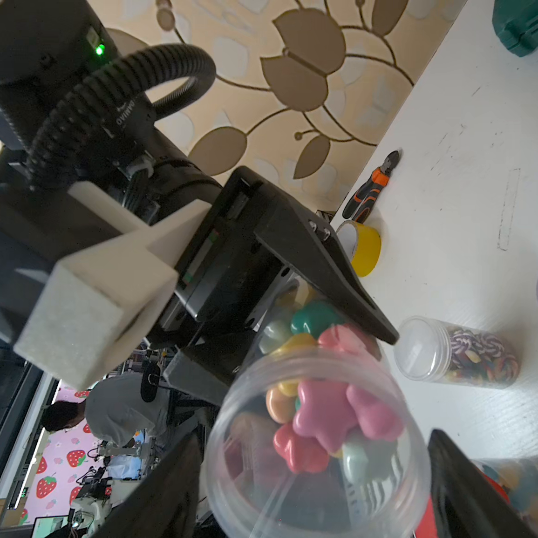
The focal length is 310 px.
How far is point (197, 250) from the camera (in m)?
0.153
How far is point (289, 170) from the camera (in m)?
0.698
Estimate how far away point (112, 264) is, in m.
0.084
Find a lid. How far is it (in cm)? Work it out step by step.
Pixel: (423, 354)
Edges: (415, 379), (430, 320)
Size in the image = √((430 - 415)² + (379 - 320)²) = 61 px
Actual size ≈ 5.1 cm
Depth = focal length × actual size / size in the image = 310 × 5.1 / 61 = 25.9 cm
